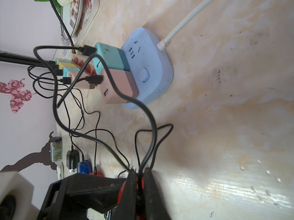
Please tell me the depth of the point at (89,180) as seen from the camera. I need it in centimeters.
Around 13.5cm
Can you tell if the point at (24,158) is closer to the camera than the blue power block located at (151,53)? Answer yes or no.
No
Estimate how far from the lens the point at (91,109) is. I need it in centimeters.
Around 36.0cm
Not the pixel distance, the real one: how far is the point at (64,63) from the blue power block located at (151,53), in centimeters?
Around 26.5cm
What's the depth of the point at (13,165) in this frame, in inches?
Around 22.7in
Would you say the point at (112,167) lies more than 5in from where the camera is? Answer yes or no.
Yes
